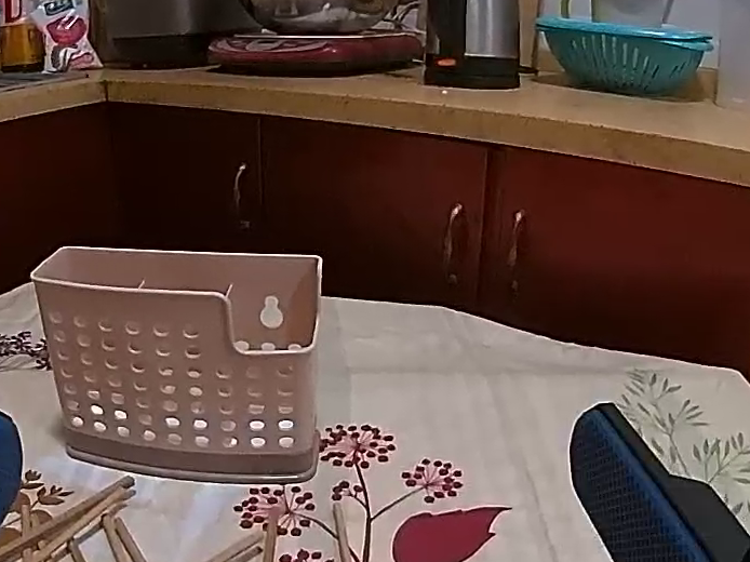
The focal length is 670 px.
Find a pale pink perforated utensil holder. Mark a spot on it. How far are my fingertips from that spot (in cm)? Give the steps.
Where the fingertips would meet: at (304, 411), depth ≈ 12.9 cm
Pale pink perforated utensil holder: at (179, 369), depth ≈ 41.3 cm
Ahead = object depth − fingertip depth = 41.3 − 12.9 = 28.4 cm
Right of the fingertips ≈ -7.7 cm
Down from the fingertips ≈ 5.3 cm
Total distance = √(ahead² + right² + down²) = √(28.4² + (-7.7)² + 5.3²) = 29.9 cm
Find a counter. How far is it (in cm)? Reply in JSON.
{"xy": [406, 104], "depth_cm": 81.3}
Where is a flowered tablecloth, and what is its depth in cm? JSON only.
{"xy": [514, 396], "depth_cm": 53.0}
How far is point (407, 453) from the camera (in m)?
0.467
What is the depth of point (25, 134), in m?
1.055
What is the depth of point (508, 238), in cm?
78.9
